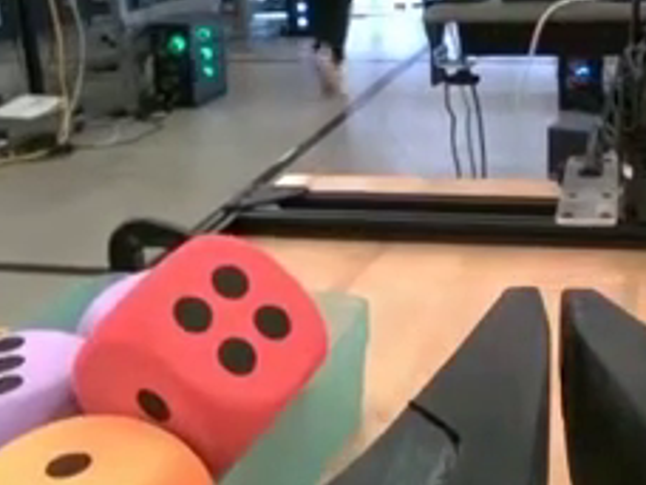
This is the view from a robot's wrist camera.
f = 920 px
What distance separates the point at (x=253, y=140) from the camera, in centimeters? A rough figure will do. Don't use digits. Answer: Four hundred six centimetres
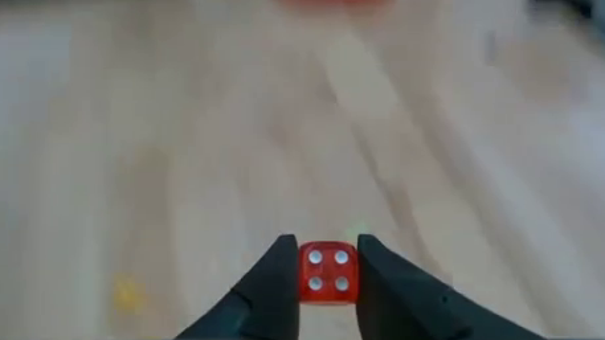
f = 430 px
What distance separates the tiny red die at (x=326, y=270) from the camera, in centimeters? A rough figure will do. Don't use digits. Answer: Ten centimetres
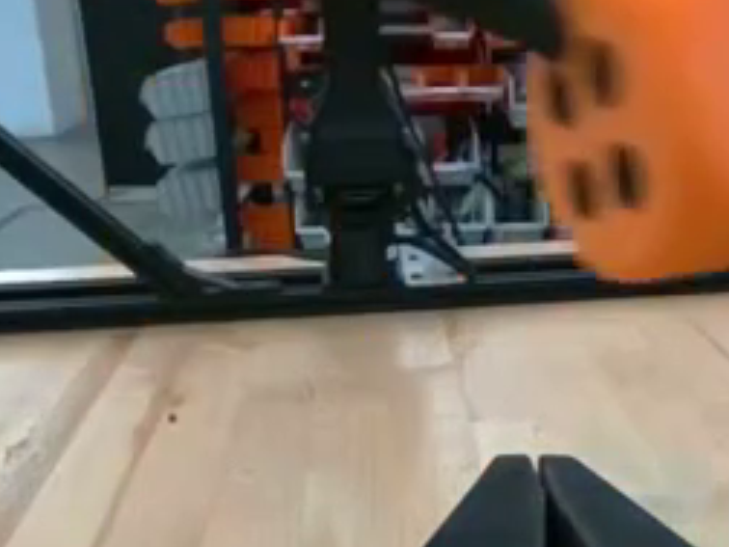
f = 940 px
What distance separates the point at (x=183, y=137) from the camera, in centimeters? A rough figure will do. Don't use digits. Answer: Two hundred seventy-three centimetres
